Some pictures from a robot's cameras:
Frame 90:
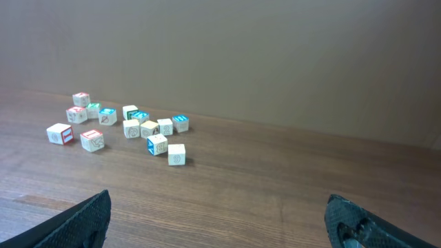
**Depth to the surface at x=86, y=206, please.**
78 mm

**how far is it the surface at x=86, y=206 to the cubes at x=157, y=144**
359 mm

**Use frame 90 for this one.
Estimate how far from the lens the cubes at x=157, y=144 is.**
430 mm

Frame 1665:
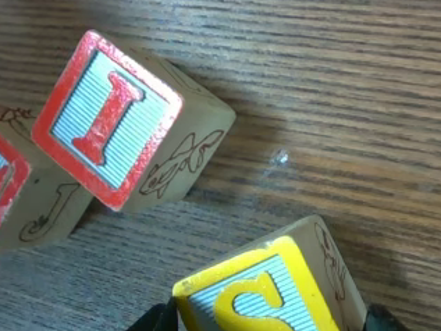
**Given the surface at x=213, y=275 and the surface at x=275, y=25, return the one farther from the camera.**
the surface at x=275, y=25

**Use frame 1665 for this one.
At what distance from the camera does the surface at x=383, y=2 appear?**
105 mm

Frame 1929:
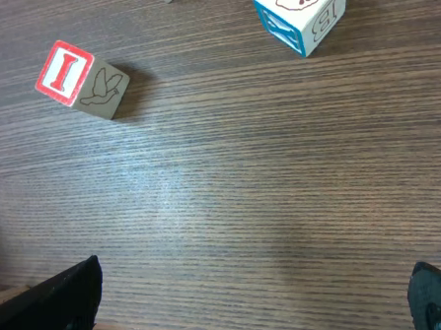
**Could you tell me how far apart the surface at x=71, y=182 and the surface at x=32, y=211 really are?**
34 mm

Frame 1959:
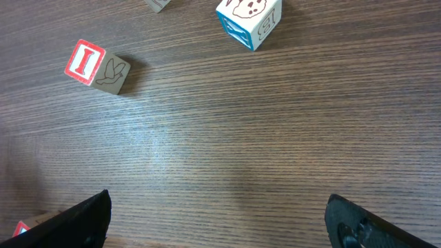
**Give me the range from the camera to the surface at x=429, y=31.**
137 mm

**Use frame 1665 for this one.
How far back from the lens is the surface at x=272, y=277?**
87 mm

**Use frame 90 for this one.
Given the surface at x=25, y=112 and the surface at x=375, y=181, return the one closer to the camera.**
the surface at x=375, y=181

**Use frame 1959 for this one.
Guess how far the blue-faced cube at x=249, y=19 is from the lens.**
137 mm

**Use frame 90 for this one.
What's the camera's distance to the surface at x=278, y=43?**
546 mm

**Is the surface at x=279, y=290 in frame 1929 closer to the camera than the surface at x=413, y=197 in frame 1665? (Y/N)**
N

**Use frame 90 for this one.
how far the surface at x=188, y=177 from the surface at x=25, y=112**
466 mm

